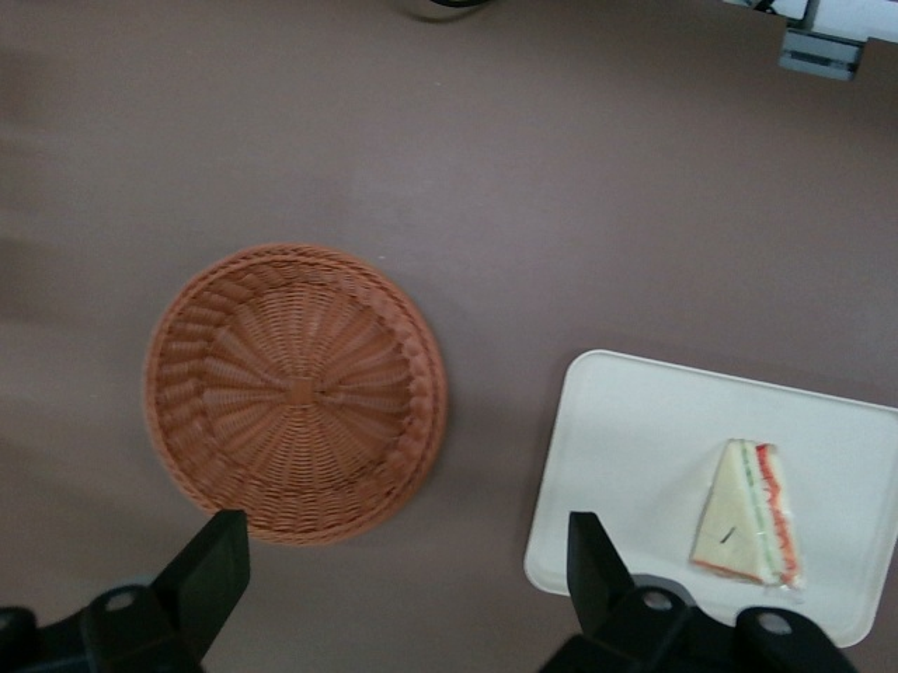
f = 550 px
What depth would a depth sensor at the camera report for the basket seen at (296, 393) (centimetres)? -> 55.7
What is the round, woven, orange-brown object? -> A wicker basket
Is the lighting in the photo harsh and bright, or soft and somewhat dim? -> The lighting is soft and somewhat dim.
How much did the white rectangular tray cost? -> The photo can't show what the tray cost, so I can't tell.
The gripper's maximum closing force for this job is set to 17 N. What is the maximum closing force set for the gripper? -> 17 N
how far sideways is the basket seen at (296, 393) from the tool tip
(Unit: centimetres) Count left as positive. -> 14.5
